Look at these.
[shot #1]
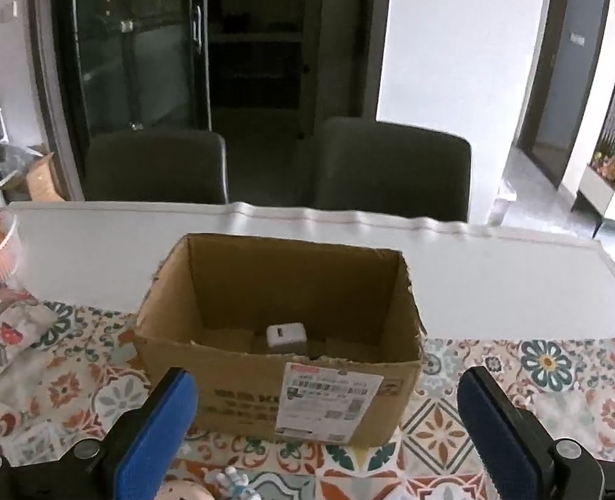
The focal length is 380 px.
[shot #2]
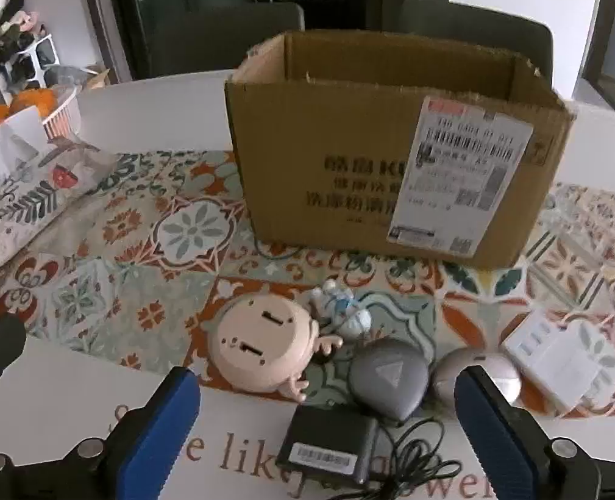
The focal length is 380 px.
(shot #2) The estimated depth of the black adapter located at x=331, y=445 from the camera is 0.193 metres.
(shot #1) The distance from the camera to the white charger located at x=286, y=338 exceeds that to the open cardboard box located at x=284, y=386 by 0.124 metres.
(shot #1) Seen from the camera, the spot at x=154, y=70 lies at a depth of 1.456 metres.
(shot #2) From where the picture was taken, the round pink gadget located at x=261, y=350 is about 0.235 metres away.
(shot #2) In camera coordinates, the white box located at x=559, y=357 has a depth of 0.225 metres.
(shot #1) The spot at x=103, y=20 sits 1.290 metres from the camera.
